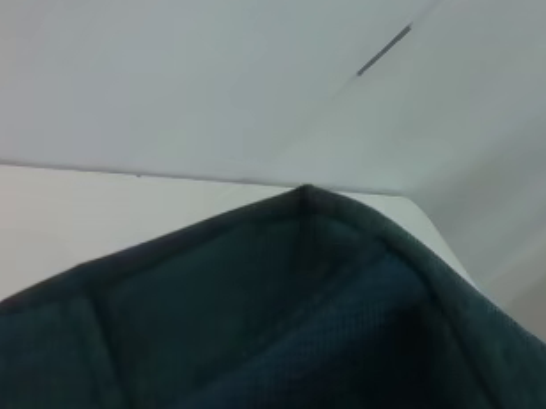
Question: Estimate the true distance between the spot at pixel 458,227 and the spot at pixel 107,231.
Answer: 62.3 centimetres

Question: Estimate the true distance between the spot at pixel 383,82 and the spot at pixel 103,39.
Answer: 24.7 centimetres

Question: Estimate the true distance between the spot at pixel 351,29 and the spot at pixel 2,126.
Answer: 19.8 centimetres

Question: Is the separation between the spot at pixel 383,82 and the camera under 100 centimetres?
Answer: Yes

Question: I need to know which of the spot at pixel 107,231 and the spot at pixel 103,39 is farther from the camera.
Answer: The spot at pixel 107,231

Question: The spot at pixel 458,227 farther than the spot at pixel 2,126 by?
Answer: 61.8 centimetres

Question: What is the distance between the camera and the spot at pixel 351,29?
Answer: 58.4 centimetres

